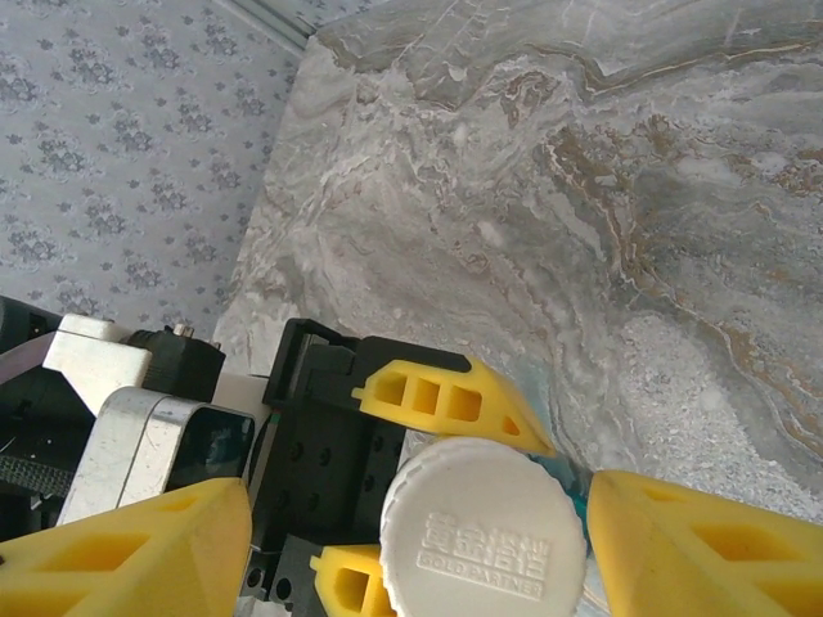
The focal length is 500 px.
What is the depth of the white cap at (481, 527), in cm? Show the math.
True size ≈ 4.0 cm
Endpoints: (382, 527), (580, 527)
Size in pixels = 580 - 382 = 198 px
Depth = focal length · true size / size in pixels = 500 · 4.0 / 198 = 10.1 cm
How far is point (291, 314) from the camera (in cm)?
58.4
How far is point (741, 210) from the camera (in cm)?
28.2
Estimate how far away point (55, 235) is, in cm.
62.0
